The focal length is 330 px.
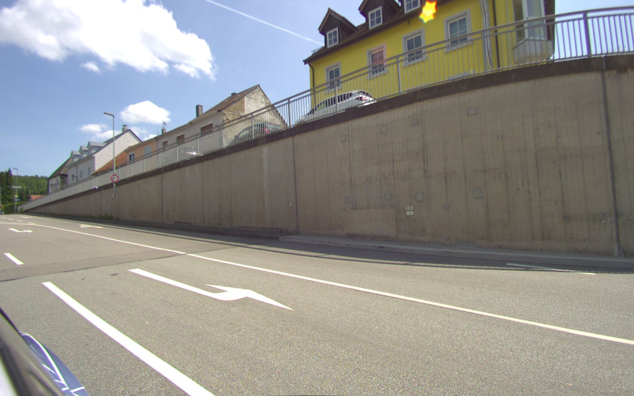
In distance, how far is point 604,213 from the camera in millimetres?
8078

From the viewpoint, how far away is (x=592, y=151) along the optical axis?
26.9 ft

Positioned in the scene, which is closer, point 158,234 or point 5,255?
point 5,255

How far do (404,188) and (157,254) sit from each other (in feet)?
25.1

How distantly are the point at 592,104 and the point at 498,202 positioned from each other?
10.5 feet

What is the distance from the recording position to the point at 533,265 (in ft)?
24.0

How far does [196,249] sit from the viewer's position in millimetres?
10573

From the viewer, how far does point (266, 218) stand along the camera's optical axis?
14.2 metres

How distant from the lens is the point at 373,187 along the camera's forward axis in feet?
35.8

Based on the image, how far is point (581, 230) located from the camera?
26.8 ft

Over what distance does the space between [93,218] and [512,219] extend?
3316 centimetres

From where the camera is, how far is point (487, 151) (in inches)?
354

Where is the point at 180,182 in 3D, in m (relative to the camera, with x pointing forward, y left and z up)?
(19.48, 7.78, 0.82)

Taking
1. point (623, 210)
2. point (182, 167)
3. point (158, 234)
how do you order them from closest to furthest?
1. point (623, 210)
2. point (158, 234)
3. point (182, 167)

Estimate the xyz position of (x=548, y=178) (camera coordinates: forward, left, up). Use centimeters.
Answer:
(846, -607, 46)

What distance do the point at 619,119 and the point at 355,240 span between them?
7.58 meters

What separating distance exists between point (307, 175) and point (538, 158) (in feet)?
24.0

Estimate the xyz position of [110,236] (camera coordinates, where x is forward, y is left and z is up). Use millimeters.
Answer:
(15393, 9443, -1818)

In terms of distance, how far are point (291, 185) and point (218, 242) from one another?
3527mm

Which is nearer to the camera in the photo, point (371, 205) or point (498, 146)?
point (498, 146)

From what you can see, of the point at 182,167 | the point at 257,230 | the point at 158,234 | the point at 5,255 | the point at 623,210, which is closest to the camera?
the point at 623,210

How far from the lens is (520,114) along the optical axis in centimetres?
874

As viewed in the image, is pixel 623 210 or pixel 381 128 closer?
pixel 623 210
